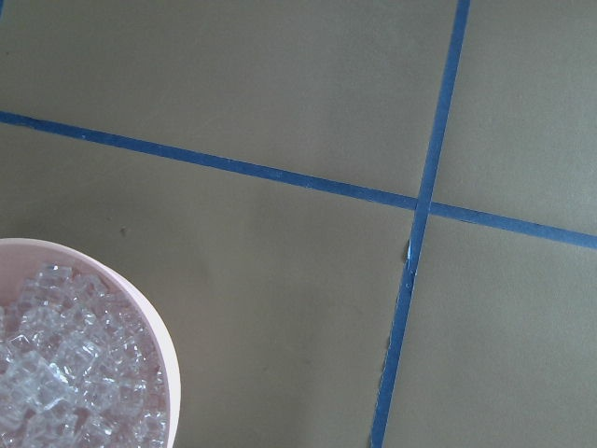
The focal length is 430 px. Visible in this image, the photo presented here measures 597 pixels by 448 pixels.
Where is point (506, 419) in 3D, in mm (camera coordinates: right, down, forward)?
(154, 147, 320)

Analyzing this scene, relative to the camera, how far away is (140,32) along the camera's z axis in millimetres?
377

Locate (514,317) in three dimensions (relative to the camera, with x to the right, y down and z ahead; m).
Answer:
(0.164, 0.073, 0.330)

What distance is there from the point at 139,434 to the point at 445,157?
0.303 m

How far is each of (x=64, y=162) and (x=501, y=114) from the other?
36.5cm

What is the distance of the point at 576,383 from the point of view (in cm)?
32.1

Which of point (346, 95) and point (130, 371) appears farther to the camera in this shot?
point (346, 95)

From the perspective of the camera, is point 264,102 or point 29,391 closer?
point 29,391

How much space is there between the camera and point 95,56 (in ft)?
1.236

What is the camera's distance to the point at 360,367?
33.1cm

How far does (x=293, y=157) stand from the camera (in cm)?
35.5

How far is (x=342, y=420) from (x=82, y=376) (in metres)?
0.189

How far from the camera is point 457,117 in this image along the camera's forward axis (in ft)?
1.155

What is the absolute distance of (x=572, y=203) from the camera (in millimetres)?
338

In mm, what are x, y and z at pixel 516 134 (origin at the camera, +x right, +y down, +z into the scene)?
(175, -71, 348)

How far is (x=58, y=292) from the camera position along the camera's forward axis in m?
0.306

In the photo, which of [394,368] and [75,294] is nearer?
[75,294]

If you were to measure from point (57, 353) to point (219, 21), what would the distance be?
0.293m

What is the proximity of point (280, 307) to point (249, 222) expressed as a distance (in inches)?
2.85

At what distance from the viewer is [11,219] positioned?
1.184 ft

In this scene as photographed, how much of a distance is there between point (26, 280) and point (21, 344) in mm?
45
